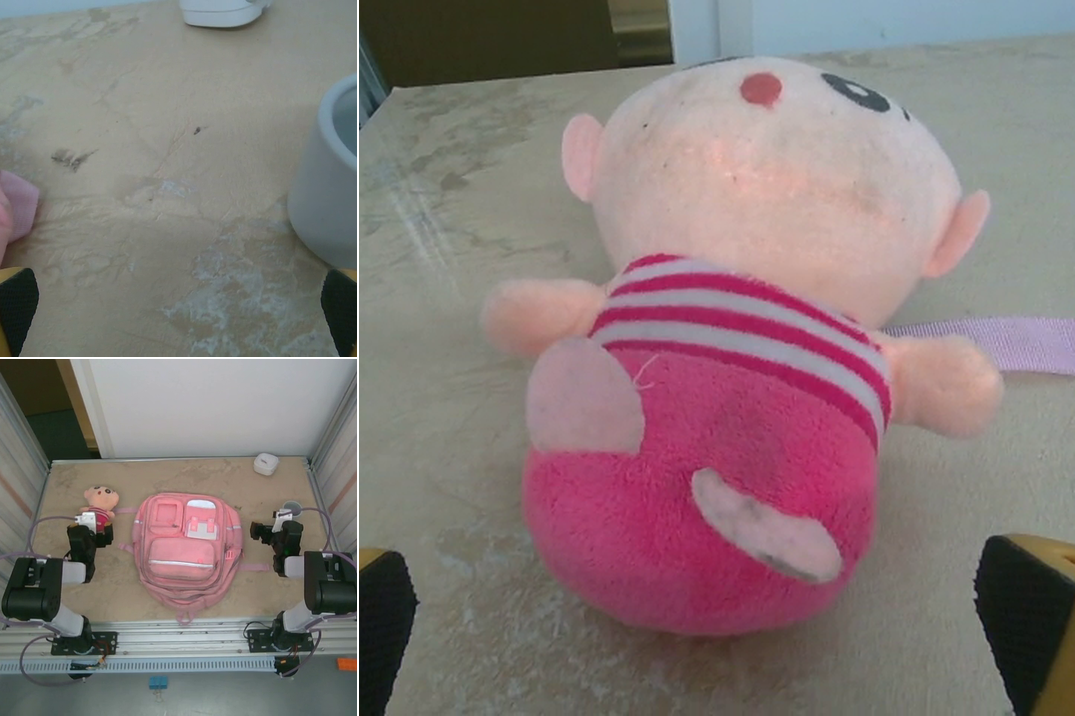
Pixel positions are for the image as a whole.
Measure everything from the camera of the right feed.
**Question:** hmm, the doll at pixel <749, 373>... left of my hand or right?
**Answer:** Right

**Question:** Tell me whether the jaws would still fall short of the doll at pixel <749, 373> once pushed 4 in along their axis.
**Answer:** Nope

